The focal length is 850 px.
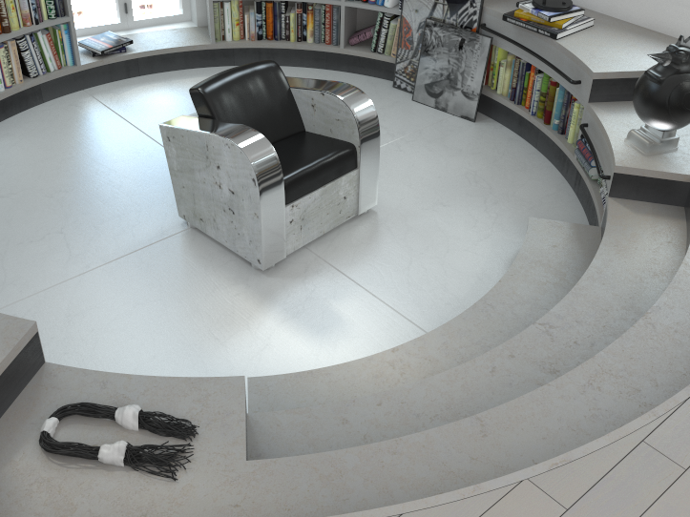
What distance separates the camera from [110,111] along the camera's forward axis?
211 inches

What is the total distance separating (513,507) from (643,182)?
7.34ft

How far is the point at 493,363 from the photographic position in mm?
3077

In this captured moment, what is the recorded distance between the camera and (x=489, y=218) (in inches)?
176

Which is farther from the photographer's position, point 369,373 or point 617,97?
point 617,97

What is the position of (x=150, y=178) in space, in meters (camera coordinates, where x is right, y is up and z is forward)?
(-1.09, 0.44, 4.70)

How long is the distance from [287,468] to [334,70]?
13.1ft

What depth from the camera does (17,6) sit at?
16.5 feet

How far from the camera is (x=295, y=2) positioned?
236 inches

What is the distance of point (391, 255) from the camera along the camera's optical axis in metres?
4.18

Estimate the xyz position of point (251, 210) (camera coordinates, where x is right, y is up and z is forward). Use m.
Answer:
(-0.43, 0.22, 3.84)

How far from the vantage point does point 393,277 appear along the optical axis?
4.04 meters

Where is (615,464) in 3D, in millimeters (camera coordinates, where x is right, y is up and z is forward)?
(717, -544, 2280)

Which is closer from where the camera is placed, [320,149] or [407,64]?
[320,149]

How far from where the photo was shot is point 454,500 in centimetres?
217

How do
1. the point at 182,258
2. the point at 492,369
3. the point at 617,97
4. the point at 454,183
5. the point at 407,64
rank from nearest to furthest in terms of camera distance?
the point at 492,369 < the point at 182,258 < the point at 617,97 < the point at 454,183 < the point at 407,64

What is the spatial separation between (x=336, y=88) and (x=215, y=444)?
220 cm

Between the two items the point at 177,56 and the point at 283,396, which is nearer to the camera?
the point at 283,396

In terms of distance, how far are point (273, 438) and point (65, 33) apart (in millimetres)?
3620

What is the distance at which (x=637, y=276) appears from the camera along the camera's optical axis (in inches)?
139

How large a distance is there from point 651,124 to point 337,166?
149cm

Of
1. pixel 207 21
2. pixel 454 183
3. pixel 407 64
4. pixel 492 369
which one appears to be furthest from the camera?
pixel 207 21

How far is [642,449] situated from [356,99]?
92.4 inches
